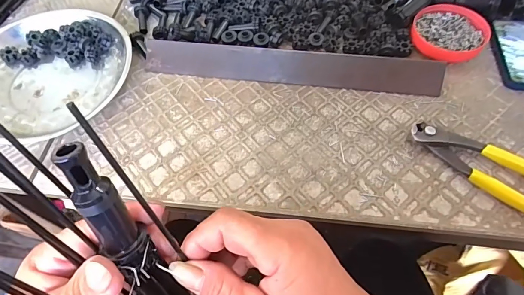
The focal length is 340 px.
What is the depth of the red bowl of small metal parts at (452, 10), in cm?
39.2
